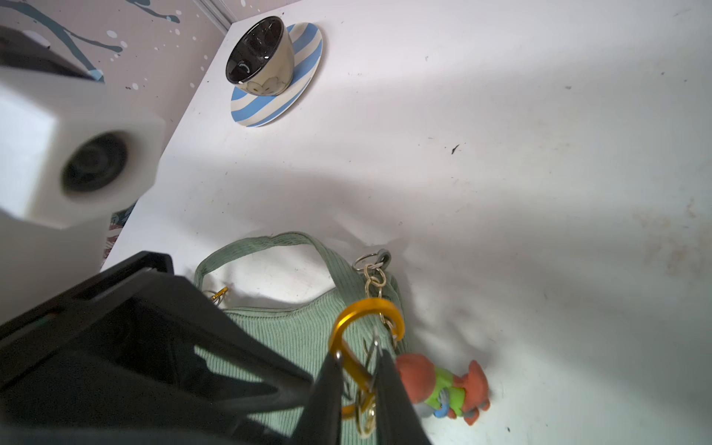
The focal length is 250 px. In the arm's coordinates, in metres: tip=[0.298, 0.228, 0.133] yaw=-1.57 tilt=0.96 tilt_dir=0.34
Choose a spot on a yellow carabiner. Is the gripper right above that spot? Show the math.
Yellow carabiner: at (352, 362)
Spot straight below the gripper: (358, 362)
Gap right in the image ≈ 0.001 m
Gap up in the image ≈ 0.001 m
Image right, in the arm's axes = (cos(yaw), sin(yaw)) = (cos(-1.57), sin(-1.57)) = (0.001, -1.000)
Image up, in the arm's axes = (-sin(yaw), cos(yaw)) = (1.000, 0.001)
Move = gap right × image right + gap up × image up = 0.001 × (0.001, -1.000) + 0.001 × (1.000, 0.001) = (0.001, -0.001) m
Goal = tip + move = (0.298, 0.228) + (0.001, -0.001) = (0.299, 0.227) m
Distance to move = √(0.001² + (-0.001)²) = 0.001 m
Lined up (within 0.02 m)? 0.001 < 0.02, so yes
